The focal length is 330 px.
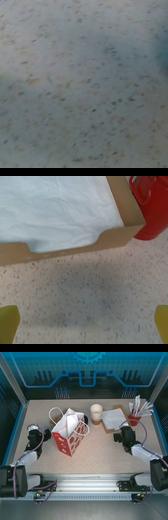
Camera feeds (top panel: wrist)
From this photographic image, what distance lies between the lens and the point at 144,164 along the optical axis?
8.06 inches

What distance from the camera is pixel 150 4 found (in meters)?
0.26

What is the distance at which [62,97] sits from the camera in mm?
213

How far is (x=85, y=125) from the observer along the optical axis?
8.21 inches

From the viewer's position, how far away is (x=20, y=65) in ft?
0.71

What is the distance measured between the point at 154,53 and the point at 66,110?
3.13 inches

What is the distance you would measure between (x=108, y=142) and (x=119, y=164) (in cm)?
1.4

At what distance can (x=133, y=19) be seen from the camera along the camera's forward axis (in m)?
0.25

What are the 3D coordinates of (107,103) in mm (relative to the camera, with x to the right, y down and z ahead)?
(15, 12, 217)

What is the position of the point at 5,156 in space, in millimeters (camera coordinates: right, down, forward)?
(-45, 41, 192)

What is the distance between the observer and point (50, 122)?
205 millimetres

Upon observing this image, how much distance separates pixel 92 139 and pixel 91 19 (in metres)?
0.09

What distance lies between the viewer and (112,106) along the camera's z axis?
0.22 m

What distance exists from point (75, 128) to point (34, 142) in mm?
26

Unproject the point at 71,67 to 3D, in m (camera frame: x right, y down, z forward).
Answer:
(-0.008, -0.011, 0.223)

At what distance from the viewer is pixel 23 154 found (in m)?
0.19

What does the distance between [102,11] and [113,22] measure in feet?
0.04
